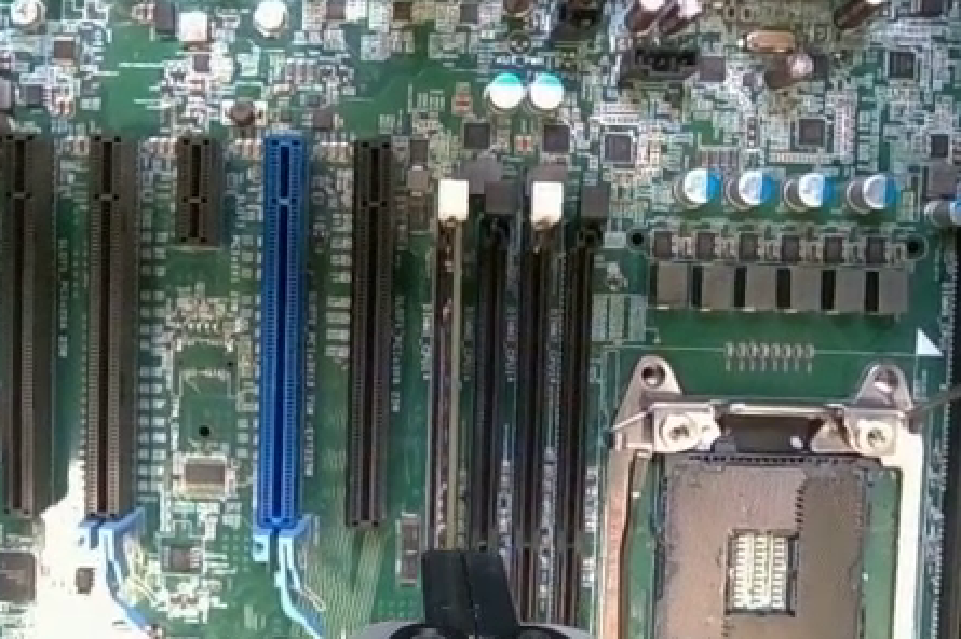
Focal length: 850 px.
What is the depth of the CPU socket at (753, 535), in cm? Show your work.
Physical span ≈ 7.7 cm
Edge pixels: (602, 529), (920, 542)
Span in the image = √((920 - 602)² + (542 - 529)²) = 318 px
Distance from the camera = focal length · physical span / span in the image = 850 · 7.7 / 318 = 20.6 cm
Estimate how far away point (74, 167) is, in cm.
20.4
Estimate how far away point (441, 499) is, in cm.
20.4
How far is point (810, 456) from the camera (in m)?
0.202
